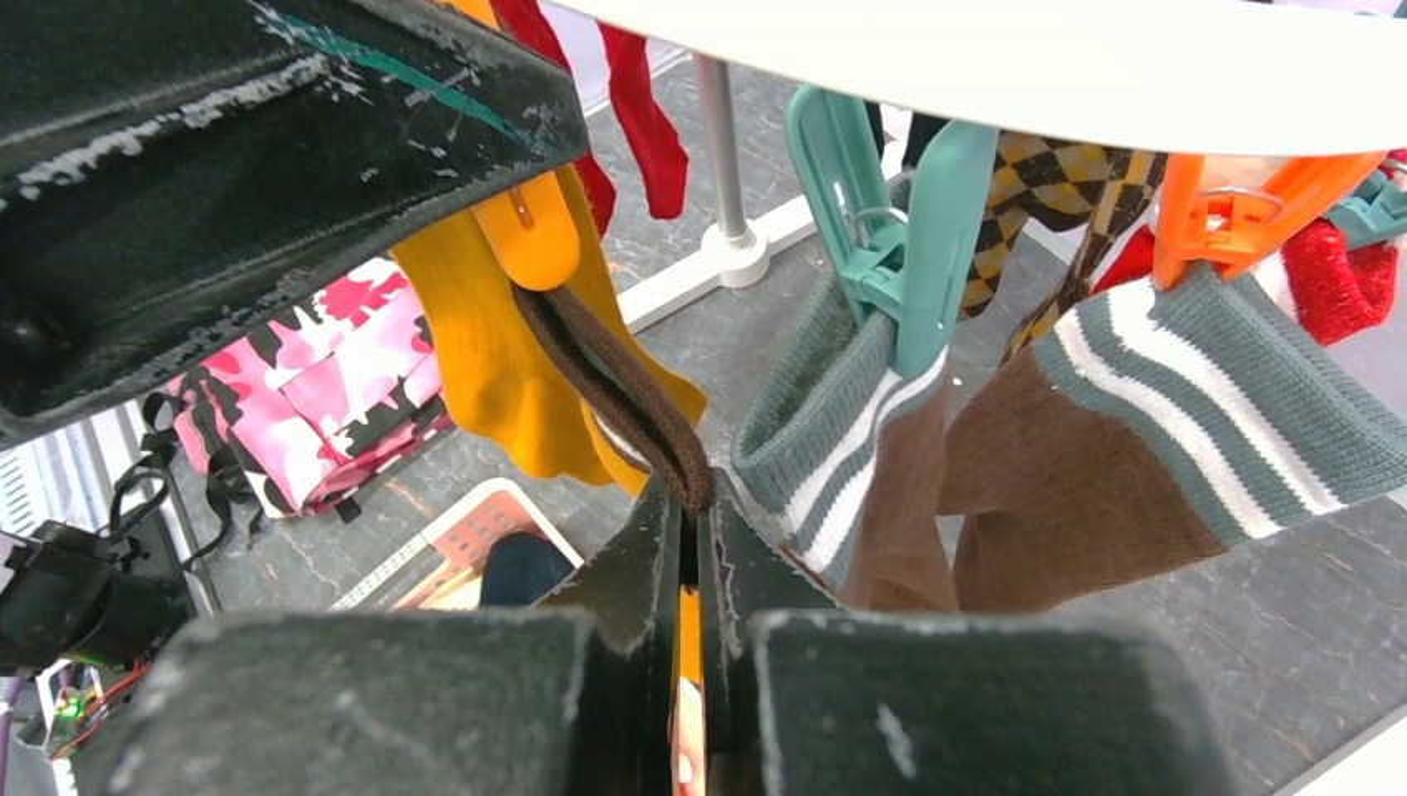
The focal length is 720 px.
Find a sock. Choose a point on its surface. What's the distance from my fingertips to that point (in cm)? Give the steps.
Where the fingertips would meet: at (692, 481), depth ≈ 15.0 cm
Sock: at (1170, 431), depth ≈ 17.9 cm
Forward = object depth − fingertip depth = 17.9 − 15.0 = 2.9 cm
Right of the fingertips ≈ 12.0 cm
Down from the fingertips ≈ -0.9 cm
Straight-line distance = √(forward² + right² + down²) = √(2.9² + 12.0² + (-0.9)²) = 12.4 cm
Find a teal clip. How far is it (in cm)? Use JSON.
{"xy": [901, 266], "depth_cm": 12.5}
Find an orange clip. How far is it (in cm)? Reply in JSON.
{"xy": [1223, 224], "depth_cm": 14.6}
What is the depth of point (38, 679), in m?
0.533
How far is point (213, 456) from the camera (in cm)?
58.0
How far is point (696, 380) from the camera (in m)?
0.586
